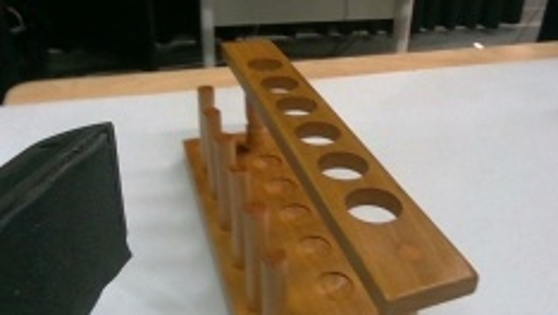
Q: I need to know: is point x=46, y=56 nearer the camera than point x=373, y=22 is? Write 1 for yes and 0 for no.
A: 1
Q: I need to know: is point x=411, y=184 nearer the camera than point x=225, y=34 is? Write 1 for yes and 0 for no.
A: 1
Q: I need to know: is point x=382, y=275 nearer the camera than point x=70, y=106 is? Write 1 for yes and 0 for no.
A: 1
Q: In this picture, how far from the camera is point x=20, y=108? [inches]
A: 17.7 in
